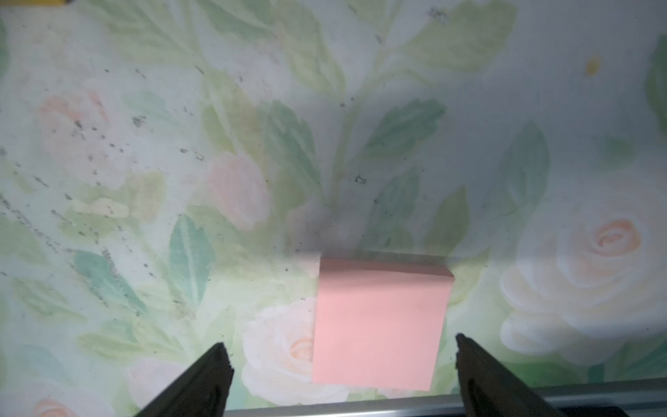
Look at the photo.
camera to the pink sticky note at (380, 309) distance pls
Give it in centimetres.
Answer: 13.7
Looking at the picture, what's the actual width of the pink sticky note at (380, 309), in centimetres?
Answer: 7.6
